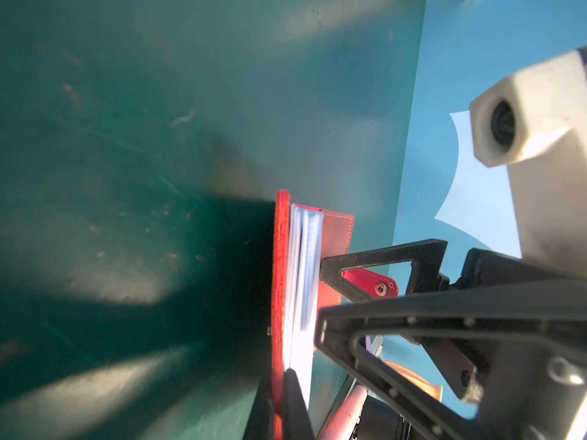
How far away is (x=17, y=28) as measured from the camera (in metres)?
0.04

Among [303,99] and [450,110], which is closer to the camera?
[303,99]

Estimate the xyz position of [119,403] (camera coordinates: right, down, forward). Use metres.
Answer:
(-0.051, 0.050, 0.065)

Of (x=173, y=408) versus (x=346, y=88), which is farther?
(x=346, y=88)

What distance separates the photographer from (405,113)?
47.6 cm

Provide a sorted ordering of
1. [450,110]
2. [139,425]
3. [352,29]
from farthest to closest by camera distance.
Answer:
1. [450,110]
2. [352,29]
3. [139,425]

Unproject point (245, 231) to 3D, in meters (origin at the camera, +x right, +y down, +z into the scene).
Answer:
(-0.022, 0.005, 0.107)

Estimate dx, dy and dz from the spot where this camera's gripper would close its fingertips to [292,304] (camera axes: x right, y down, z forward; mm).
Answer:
(6, -24, 2)

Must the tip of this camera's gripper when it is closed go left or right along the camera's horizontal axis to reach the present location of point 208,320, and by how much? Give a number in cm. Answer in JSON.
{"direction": "left", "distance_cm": 2.6}

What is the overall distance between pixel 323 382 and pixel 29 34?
275mm

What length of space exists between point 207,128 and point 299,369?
0.10 meters

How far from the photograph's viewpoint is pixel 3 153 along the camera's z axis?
42 mm

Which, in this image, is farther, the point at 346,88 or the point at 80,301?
the point at 346,88

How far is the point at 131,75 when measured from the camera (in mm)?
60

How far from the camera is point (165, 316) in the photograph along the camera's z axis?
0.08m

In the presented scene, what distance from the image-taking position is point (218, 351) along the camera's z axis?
10.0 centimetres

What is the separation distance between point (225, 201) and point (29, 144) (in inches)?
2.17

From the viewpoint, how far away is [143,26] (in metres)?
0.06

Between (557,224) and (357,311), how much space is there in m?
0.08

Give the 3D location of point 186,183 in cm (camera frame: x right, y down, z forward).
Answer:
(-3.5, -1.1, 7.7)

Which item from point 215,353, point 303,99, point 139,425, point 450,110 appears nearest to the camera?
point 139,425

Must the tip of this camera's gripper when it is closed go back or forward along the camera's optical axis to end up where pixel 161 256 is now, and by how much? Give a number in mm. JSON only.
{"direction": "back", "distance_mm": 20}

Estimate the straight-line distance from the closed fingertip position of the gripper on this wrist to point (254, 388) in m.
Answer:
0.05

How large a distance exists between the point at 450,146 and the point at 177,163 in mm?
602

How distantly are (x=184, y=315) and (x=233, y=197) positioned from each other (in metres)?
0.04

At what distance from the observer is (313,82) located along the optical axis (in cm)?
14.4

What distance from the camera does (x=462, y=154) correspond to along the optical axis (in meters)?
0.54
